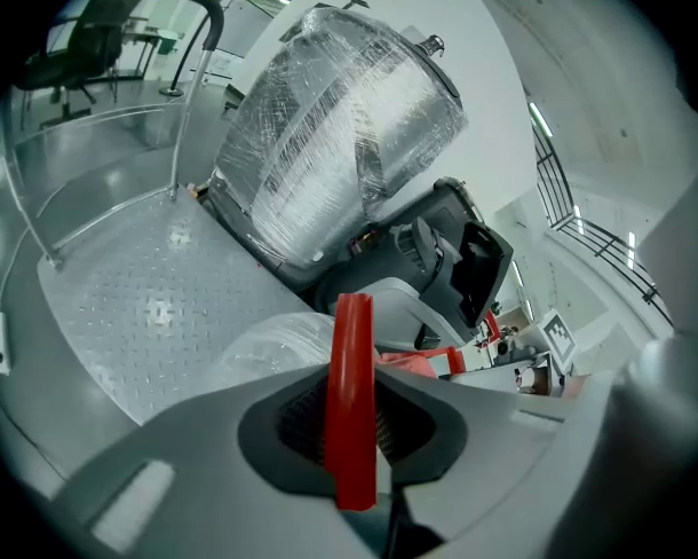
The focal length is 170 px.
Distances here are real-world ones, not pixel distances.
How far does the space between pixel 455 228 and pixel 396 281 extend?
0.848 metres

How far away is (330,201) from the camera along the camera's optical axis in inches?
20.06

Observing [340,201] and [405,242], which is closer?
[340,201]

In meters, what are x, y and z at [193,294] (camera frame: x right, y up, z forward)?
(-0.463, -0.046, 0.417)

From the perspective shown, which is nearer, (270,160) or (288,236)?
(270,160)

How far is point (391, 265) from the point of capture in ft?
1.962

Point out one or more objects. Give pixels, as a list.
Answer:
- red bar (354, 333)

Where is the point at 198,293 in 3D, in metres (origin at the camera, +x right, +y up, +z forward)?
(-0.455, -0.043, 0.428)

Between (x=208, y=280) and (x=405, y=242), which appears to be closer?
(x=208, y=280)

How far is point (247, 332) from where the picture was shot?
470 millimetres

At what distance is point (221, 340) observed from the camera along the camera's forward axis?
1.381ft

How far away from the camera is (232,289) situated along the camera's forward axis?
0.515 meters

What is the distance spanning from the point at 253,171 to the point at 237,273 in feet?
1.164

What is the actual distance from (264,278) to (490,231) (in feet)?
2.980

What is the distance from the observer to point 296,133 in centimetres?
39.7

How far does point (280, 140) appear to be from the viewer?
41.4 cm

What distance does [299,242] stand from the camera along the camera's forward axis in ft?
2.014

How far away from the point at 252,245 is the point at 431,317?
0.737 metres
